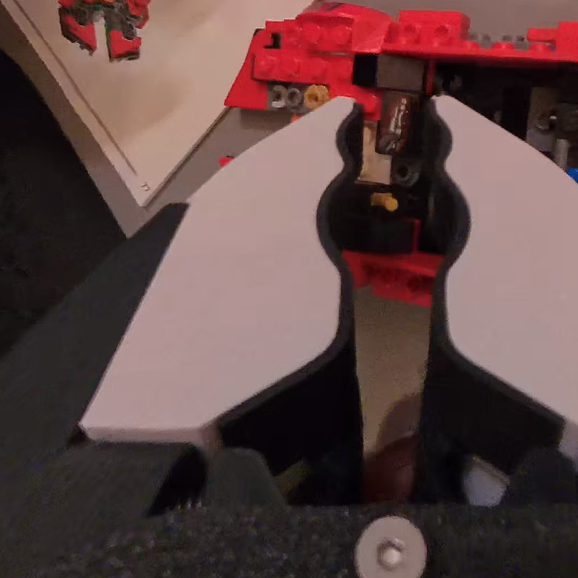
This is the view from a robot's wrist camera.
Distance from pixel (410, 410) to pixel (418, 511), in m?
Best guess: 0.119 m.
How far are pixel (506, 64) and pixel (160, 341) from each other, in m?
Best guess: 0.096 m.
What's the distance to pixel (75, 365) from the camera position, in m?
0.080 m from the camera.
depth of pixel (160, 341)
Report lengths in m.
About 0.080 m.
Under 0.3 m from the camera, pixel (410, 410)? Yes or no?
yes
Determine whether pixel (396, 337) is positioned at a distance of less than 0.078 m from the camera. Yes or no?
no
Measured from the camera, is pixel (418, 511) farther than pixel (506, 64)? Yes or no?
no
